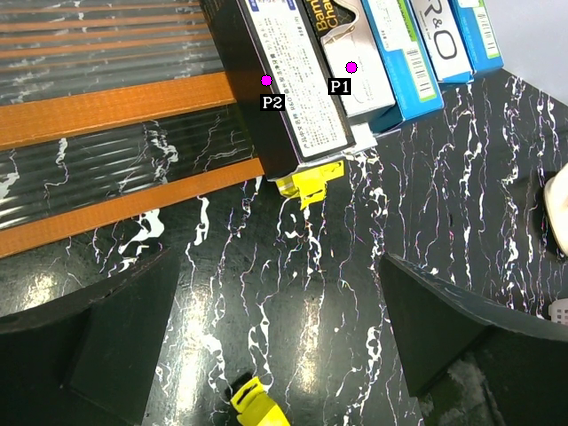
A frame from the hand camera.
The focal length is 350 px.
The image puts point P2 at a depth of 203 mm.
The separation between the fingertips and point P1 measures 152 mm.
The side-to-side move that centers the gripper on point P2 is 10 mm to the left.
